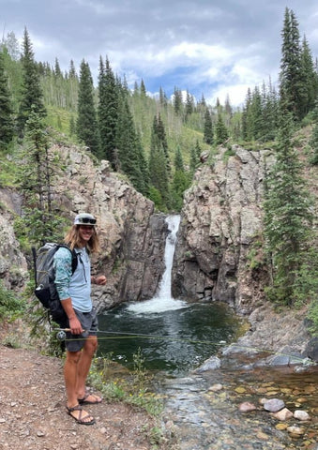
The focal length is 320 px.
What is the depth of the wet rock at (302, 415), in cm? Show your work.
Edge pixels: (293, 415), (310, 417)
True size ≈ 34.7 cm
Size in the image = √((310 − 293)² + (417 − 415)²) = 17 px
Distance from the camera = focal length × true size ÷ size in the image = 320 × 34.7 ÷ 17 = 653.2 cm
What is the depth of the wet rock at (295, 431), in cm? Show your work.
Edge pixels: (286, 429), (304, 432)
True size ≈ 33.2 cm
Size in the image = √((304 − 286)² + (432 − 429)²) = 18 px
Distance from the camera = focal length × true size ÷ size in the image = 320 × 33.2 ÷ 18 = 590.2 cm
